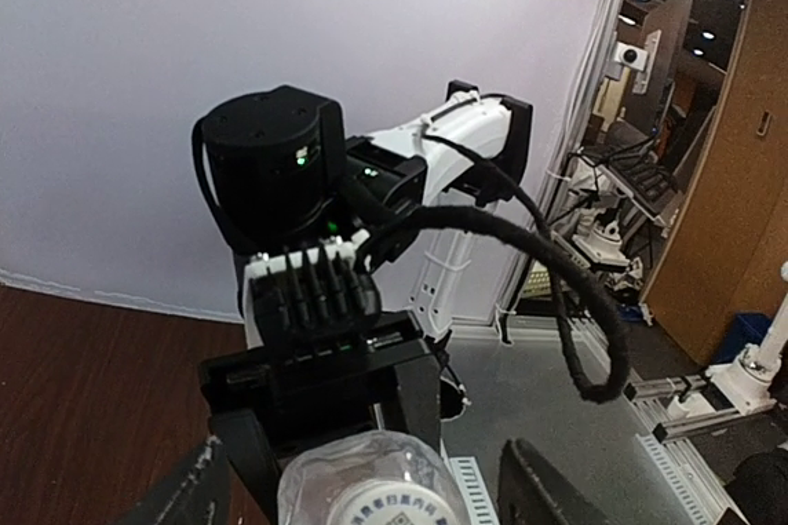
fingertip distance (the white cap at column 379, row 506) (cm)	1.0
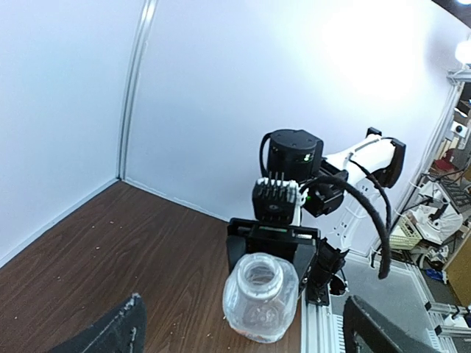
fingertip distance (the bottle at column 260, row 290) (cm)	6.3
